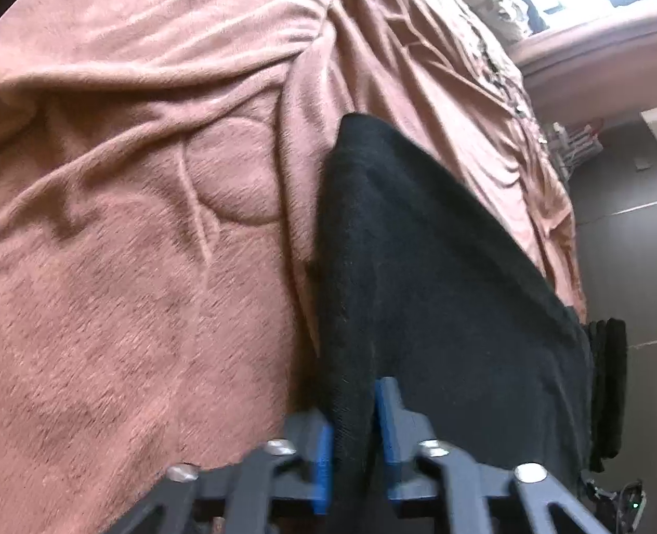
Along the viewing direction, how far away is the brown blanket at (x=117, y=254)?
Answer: 3.3 in from the camera.
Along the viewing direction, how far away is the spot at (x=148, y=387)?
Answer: 3.1 in from the camera.
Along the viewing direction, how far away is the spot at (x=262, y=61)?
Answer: 5.5 in from the camera.
